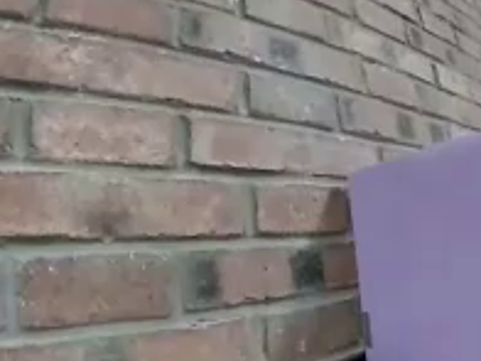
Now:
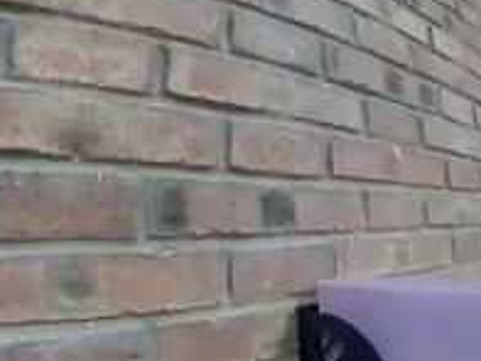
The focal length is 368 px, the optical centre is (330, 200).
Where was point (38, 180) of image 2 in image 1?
[70, 265]
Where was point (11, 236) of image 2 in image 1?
[47, 324]
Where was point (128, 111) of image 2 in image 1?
[155, 187]
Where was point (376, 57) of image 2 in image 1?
[387, 103]
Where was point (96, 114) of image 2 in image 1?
[123, 192]
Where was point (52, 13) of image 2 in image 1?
[69, 90]
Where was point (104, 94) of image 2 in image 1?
[129, 171]
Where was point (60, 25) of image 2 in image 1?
[78, 102]
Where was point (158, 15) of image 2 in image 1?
[175, 85]
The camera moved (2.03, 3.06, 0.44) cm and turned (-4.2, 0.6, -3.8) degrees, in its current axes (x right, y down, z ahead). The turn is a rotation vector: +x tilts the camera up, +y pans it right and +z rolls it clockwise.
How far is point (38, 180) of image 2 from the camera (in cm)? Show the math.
Same point in image 1: (70, 265)
Lens distortion: too large to triangulate
Depth by eye ≈ 22.1 cm
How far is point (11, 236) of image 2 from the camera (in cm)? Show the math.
Same point in image 1: (47, 324)
Lens distortion: too large to triangulate
Depth by eye ≈ 20.6 cm
